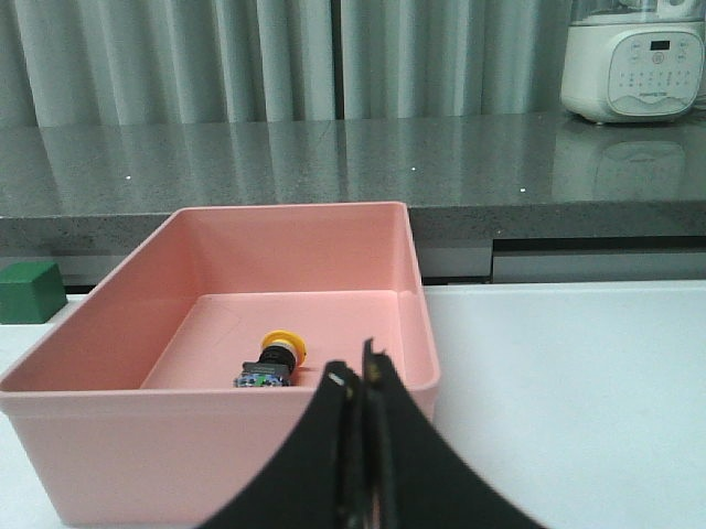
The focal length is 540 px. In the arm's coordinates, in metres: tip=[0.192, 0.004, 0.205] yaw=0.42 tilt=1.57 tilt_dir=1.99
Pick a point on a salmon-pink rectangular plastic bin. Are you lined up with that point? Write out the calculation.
Salmon-pink rectangular plastic bin: pixel (220, 423)
Where the gripper would land, going straight down: below the image
Offset right in the image: about -0.081 m
Offset up in the image: about 0.141 m
Image right, in the arm's axes = (cos(yaw), sin(yaw)) = (cos(0.42), sin(0.42)) = (0.913, 0.408)
Image up, in the arm's axes = (-sin(yaw), cos(yaw)) = (-0.408, 0.913)
Move = offset right * image right + offset up * image up = -0.081 * (0.913, 0.408) + 0.141 * (-0.408, 0.913) = (-0.131, 0.096) m
New position = tip + move = (0.192, 0.004) + (-0.131, 0.096) = (0.061, 0.100) m
Length of the move = sqrt((-0.131)^2 + 0.096^2) = 0.162 m
Lined up (within 0.02 m)? 0.162 >= 0.02, so no
